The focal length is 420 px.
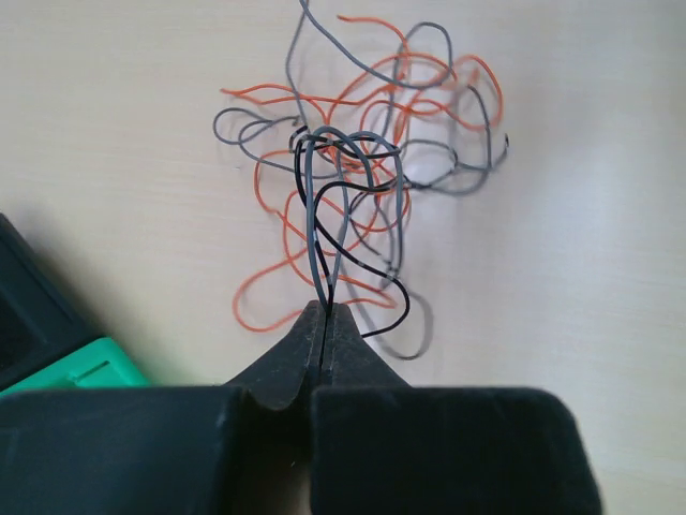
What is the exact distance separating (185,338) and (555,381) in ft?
0.73

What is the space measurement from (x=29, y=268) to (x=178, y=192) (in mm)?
102

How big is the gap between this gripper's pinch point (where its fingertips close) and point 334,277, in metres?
0.10

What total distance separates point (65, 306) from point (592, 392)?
1.005 feet

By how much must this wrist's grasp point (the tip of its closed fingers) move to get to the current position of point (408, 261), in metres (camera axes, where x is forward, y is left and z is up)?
(0.094, -0.042, 0.018)

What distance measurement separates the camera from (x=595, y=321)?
221mm

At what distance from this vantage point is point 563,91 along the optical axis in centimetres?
23.1

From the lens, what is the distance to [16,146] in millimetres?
310

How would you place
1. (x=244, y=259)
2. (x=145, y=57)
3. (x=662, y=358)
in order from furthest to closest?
1. (x=145, y=57)
2. (x=244, y=259)
3. (x=662, y=358)

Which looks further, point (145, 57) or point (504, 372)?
point (145, 57)

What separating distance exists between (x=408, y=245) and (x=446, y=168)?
4.9 centimetres

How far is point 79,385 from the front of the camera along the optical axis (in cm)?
23.4

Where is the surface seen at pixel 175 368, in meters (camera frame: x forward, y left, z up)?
(0.271, 0.111, -0.068)

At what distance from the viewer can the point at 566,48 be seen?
0.760 feet

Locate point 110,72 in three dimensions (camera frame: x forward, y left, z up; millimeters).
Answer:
(296, 168, 136)

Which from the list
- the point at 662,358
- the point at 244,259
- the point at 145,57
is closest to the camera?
the point at 662,358

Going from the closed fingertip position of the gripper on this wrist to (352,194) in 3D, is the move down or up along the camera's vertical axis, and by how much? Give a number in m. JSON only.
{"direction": "up", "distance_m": 0.057}

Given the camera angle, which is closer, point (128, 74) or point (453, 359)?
point (453, 359)

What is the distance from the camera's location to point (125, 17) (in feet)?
0.97

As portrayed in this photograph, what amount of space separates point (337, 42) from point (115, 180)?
17.7 cm

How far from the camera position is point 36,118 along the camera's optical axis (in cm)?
30.8

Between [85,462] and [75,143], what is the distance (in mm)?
336

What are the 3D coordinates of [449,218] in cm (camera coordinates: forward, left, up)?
(24.0, -5.9, 2.6)

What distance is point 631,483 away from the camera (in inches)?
8.39

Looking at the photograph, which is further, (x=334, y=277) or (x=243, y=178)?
(x=243, y=178)

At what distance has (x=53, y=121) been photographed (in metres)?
0.30

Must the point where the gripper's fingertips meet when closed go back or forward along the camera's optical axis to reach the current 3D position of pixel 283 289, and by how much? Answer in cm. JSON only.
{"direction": "forward", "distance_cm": 11.0}
